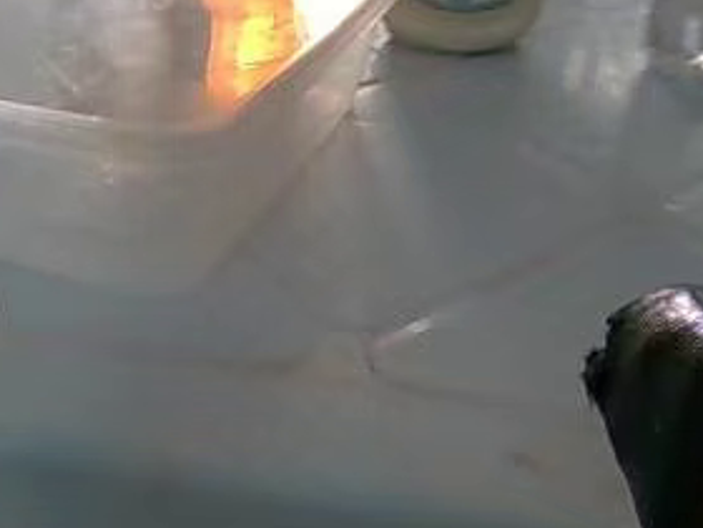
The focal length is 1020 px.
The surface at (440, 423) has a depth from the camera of 19.5 cm.
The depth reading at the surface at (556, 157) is 29.8 cm.
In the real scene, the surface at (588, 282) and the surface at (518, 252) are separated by 1.8 cm, point to point.
